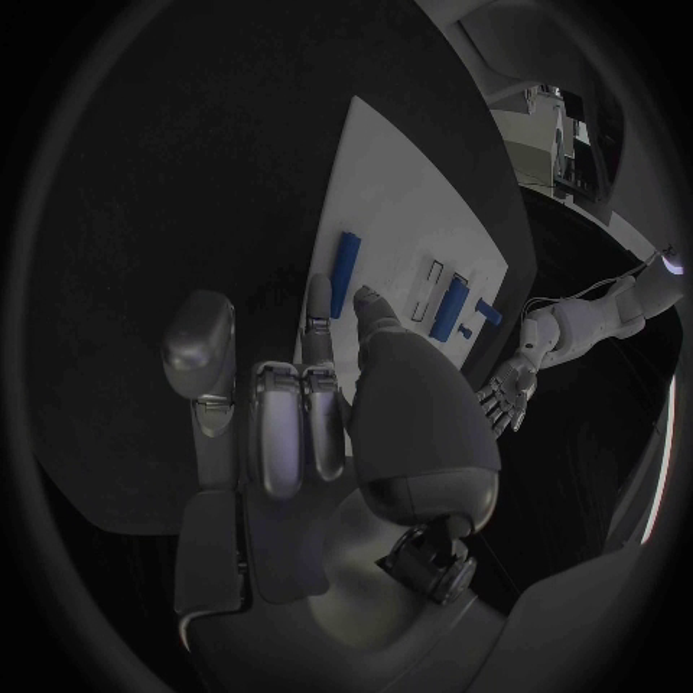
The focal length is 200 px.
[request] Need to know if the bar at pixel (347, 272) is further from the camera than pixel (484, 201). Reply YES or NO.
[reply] NO.
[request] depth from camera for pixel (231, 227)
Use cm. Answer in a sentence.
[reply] Relative to the camera, pixel (231, 227) sits at a depth of 10 cm.
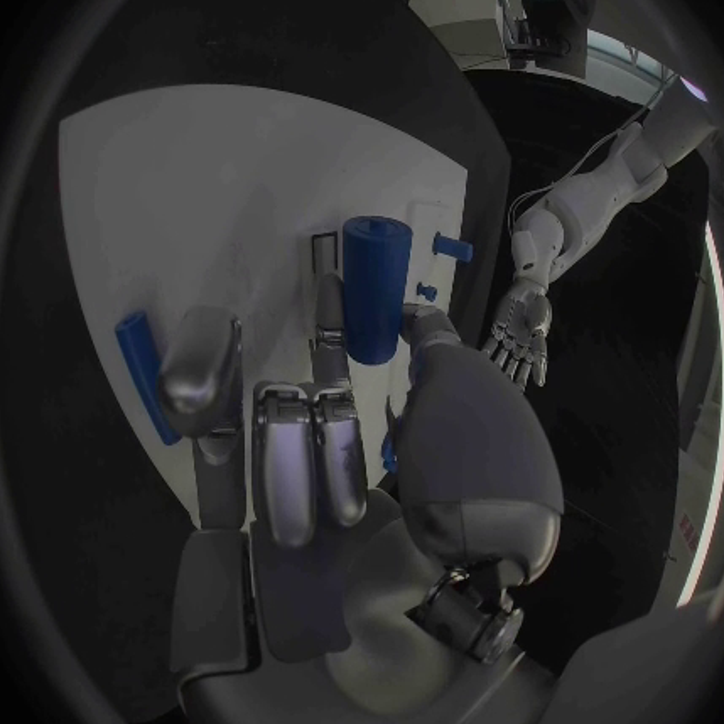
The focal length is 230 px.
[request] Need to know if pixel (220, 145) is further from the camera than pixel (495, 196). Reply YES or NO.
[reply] NO.
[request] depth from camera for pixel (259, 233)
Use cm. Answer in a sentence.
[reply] Relative to the camera, pixel (259, 233) sits at a depth of 11 cm.
